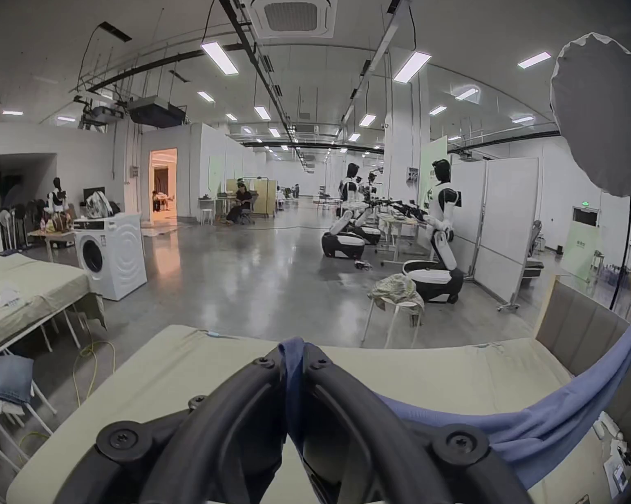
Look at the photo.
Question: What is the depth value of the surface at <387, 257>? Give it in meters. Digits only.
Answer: 4.09

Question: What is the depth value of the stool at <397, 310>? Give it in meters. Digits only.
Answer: 1.38

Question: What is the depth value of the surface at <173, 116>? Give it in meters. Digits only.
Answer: 5.00

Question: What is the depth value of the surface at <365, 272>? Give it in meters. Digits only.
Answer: 3.27

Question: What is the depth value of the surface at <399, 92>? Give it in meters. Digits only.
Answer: 4.89

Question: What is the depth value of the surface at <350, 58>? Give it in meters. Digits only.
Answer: 5.10

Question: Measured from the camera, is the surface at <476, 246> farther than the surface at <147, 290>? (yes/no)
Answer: Yes

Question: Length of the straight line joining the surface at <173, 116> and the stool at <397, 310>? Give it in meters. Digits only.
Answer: 7.15

